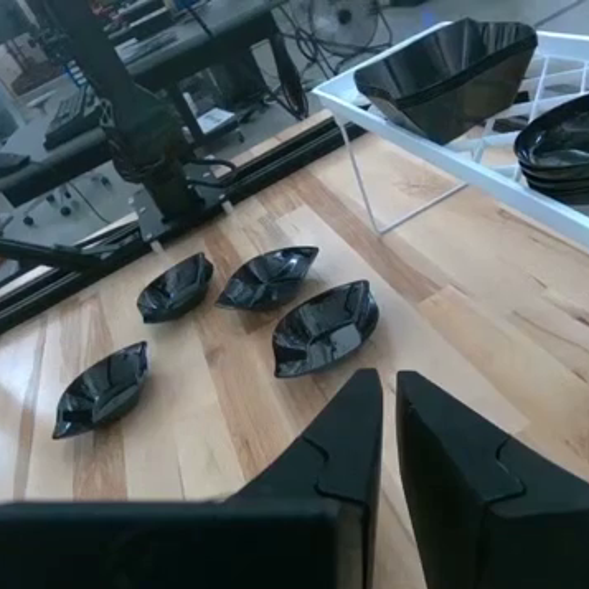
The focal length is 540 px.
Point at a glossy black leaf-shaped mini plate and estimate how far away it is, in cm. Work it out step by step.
Pixel: (99, 396)
Endpoints: (55, 425), (147, 364)
Size in pixels = √((147 - 55)² + (425 - 364)²) = 110 px
True size ≈ 9.0 cm
Depth = focal length · true size / size in pixels = 540 · 9.0 / 110 = 44.2 cm
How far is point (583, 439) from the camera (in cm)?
29.6
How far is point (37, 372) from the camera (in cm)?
58.4
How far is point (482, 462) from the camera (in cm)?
6.7
